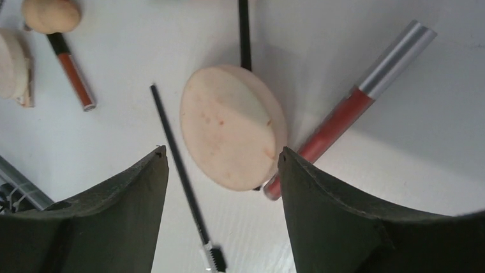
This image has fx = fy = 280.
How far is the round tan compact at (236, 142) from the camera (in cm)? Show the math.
True span ≈ 8.4 cm
Edge pixels: (221, 65), (246, 190)
Span in the image = sqrt((246 - 221)^2 + (190 - 65)^2) = 127 px
Depth = focal length * true span / span in the image = 280 * 8.4 / 127 = 18.5 cm
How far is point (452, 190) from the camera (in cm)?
14.1
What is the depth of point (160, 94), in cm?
23.7
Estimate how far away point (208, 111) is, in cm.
18.9
